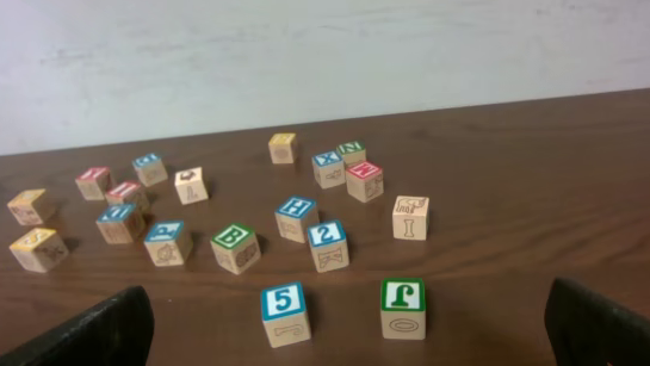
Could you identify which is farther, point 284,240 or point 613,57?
point 613,57

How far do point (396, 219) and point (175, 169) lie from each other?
0.337m

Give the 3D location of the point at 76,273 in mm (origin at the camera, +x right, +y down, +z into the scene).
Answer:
(-240, 88, 383)

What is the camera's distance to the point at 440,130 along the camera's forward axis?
0.544m

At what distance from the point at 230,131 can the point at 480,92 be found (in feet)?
1.320

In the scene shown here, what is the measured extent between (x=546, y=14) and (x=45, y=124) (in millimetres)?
792

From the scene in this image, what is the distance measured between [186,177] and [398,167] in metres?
0.252

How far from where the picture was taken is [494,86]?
0.590 meters

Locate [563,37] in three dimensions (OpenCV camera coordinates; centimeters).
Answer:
(35.2, -21.5, 54.9)

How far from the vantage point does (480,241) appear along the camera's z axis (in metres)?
0.346

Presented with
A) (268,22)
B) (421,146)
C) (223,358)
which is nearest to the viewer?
(223,358)

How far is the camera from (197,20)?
1.811 feet

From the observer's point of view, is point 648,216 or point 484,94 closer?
point 648,216

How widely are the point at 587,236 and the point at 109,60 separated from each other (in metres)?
0.651

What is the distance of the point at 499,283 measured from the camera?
11.89 inches

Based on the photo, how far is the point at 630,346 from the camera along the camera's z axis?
0.067 meters

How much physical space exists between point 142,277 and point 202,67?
34.2 centimetres

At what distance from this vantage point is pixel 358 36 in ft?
1.830

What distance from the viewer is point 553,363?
24.2 centimetres

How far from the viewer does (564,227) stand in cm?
34.6

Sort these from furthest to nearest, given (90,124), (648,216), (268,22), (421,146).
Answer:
(90,124)
(268,22)
(421,146)
(648,216)

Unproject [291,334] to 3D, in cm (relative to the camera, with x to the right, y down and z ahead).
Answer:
(-2.3, 10.7, 27.7)

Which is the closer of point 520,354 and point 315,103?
point 520,354
